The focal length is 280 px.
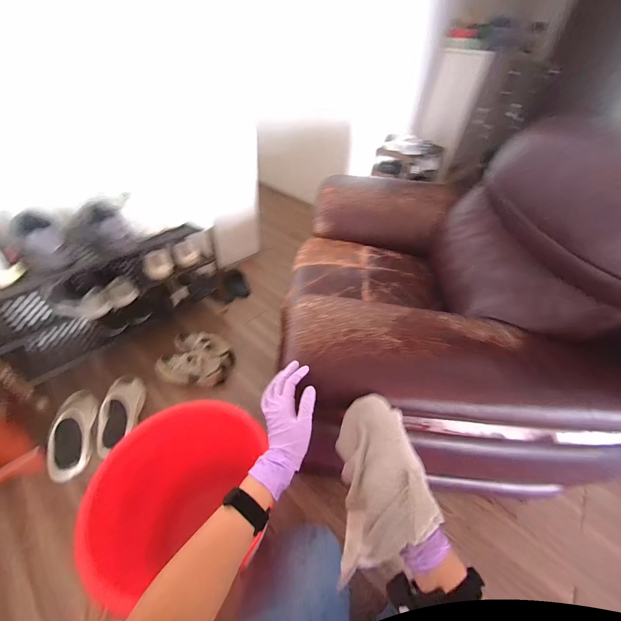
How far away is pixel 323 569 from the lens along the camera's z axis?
1.841 feet

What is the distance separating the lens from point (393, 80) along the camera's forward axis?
2.072m

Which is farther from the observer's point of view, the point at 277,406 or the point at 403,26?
the point at 403,26

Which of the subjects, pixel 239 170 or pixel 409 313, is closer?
pixel 409 313

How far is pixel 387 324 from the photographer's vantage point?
0.621 meters

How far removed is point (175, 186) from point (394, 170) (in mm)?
1781

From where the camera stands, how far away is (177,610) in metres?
0.282

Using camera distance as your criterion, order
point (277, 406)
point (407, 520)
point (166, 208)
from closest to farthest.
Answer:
point (407, 520)
point (277, 406)
point (166, 208)

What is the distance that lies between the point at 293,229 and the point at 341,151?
0.716 m

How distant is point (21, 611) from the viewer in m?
0.648

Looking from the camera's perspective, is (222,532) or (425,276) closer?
(222,532)

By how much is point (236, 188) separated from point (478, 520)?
1750mm

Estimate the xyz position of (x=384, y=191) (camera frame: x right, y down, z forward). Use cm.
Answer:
(32.0, -51.3, 120.2)

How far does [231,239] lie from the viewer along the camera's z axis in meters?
1.649

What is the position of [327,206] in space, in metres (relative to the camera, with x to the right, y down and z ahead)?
(0.080, -0.478, 1.286)

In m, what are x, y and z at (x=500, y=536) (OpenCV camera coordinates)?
(0.559, 0.664, 0.822)

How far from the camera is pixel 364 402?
47.4cm

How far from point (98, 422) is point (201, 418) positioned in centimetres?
44.9

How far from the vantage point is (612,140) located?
67.0 centimetres

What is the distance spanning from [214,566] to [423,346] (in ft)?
1.553

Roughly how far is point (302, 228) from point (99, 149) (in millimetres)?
1346

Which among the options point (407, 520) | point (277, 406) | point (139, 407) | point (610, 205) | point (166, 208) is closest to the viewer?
point (407, 520)

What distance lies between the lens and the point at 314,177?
2197 millimetres
